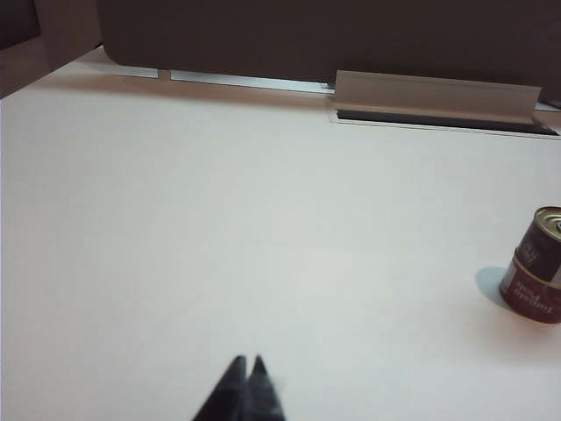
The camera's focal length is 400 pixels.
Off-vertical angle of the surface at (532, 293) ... 6°
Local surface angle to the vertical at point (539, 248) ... 6°
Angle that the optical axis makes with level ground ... 33°
